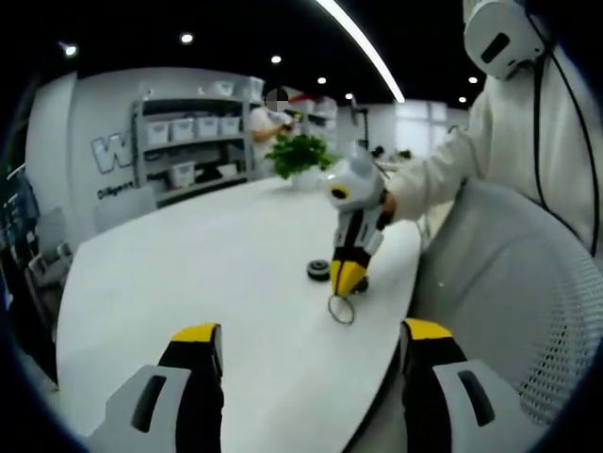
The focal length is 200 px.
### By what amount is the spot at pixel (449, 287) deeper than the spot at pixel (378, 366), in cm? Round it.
4 cm

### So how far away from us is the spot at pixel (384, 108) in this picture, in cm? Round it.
417 cm

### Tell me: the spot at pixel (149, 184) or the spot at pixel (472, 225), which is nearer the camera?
the spot at pixel (472, 225)

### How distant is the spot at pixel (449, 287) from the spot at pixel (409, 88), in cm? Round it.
545 cm

